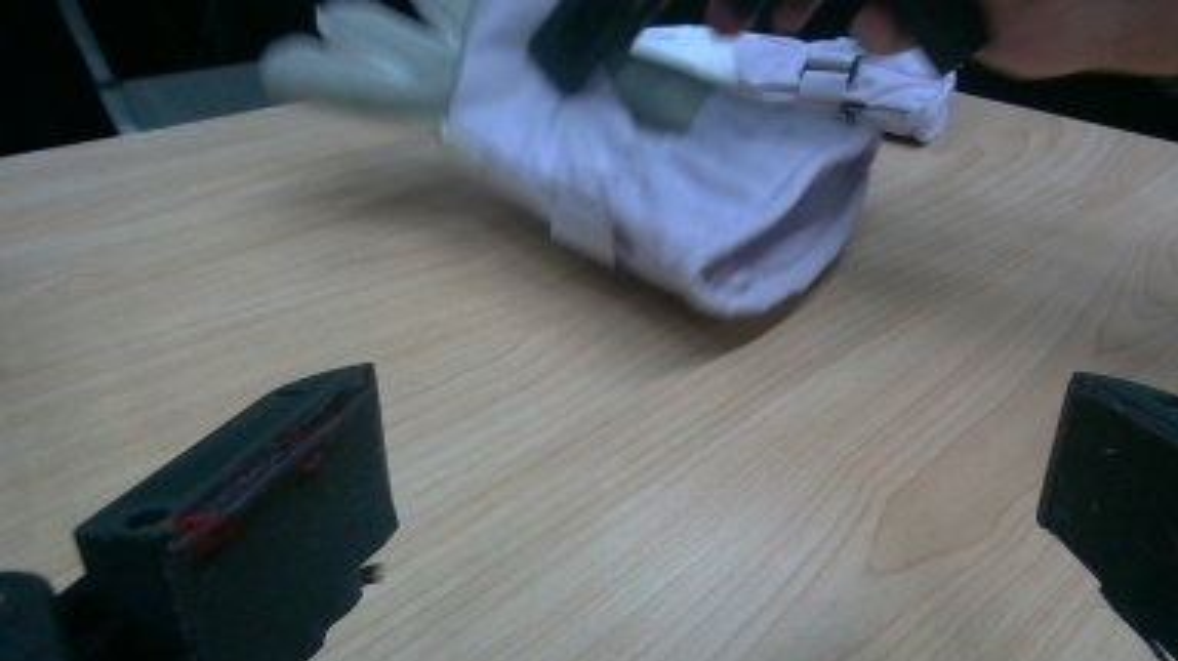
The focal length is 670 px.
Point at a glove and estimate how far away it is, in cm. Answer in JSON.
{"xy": [690, 179], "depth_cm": 23.8}
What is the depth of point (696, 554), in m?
0.16
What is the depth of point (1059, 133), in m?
0.38
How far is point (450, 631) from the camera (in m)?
0.14
